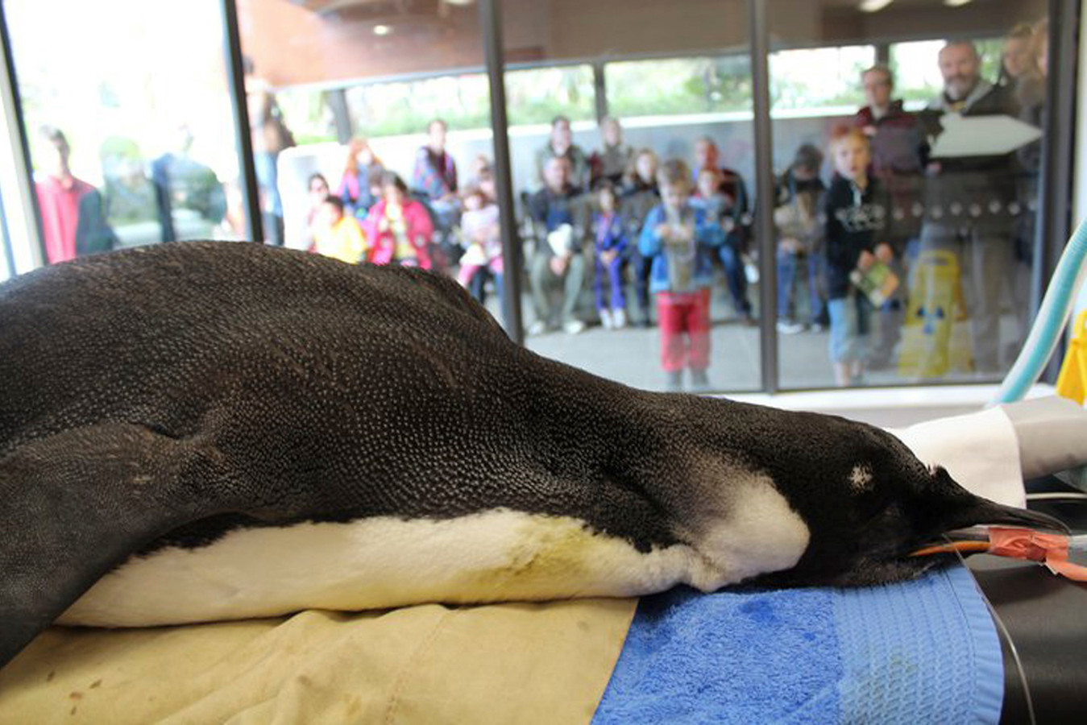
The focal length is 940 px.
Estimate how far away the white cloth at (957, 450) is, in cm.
91.3
